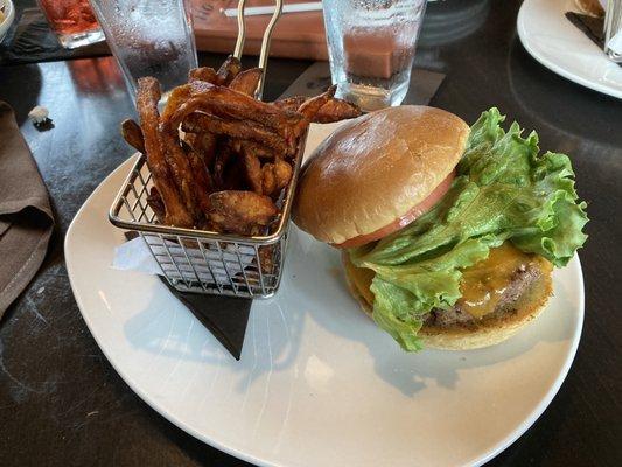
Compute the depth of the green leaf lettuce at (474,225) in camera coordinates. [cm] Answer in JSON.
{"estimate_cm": 42.0}
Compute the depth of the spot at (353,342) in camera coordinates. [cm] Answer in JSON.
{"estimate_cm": 44.9}
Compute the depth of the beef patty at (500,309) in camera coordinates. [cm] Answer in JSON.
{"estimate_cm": 43.0}
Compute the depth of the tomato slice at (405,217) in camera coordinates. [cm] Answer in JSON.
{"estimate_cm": 42.3}
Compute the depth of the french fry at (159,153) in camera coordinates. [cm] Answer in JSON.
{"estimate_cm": 41.6}
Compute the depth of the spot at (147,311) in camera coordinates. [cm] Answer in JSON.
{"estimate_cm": 46.6}
